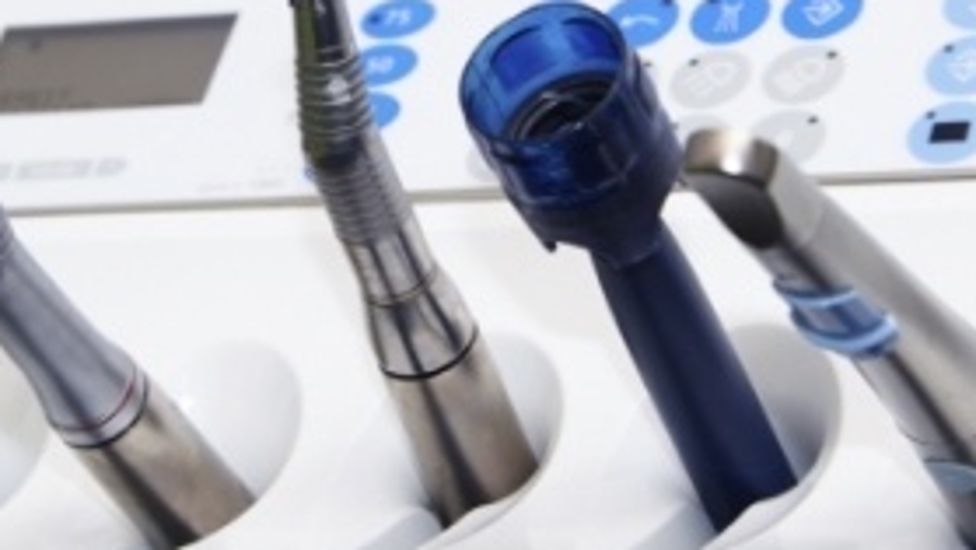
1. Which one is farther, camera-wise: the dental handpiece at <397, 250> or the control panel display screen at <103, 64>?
control panel display screen
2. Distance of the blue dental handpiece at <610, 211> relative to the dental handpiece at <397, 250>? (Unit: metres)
0.100
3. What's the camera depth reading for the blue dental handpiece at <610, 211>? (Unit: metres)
0.939
